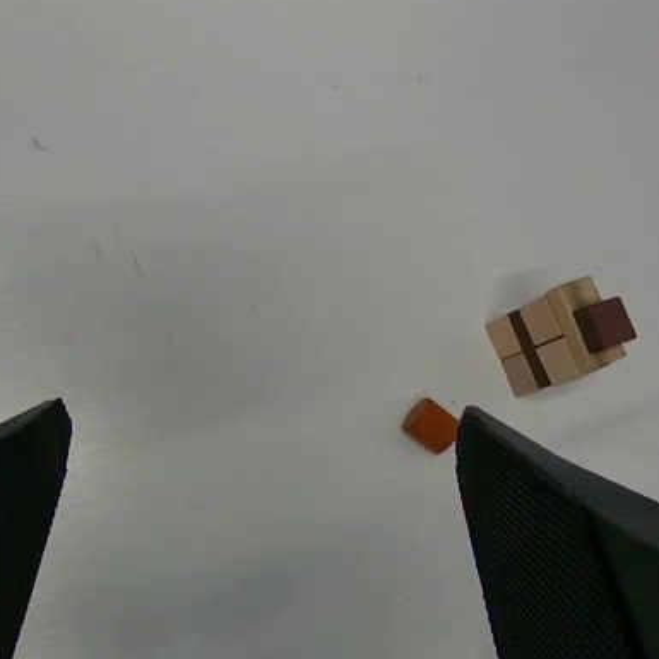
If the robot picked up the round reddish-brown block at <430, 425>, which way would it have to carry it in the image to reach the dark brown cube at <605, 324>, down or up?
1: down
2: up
2
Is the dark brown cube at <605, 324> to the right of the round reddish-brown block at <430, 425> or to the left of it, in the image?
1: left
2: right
2
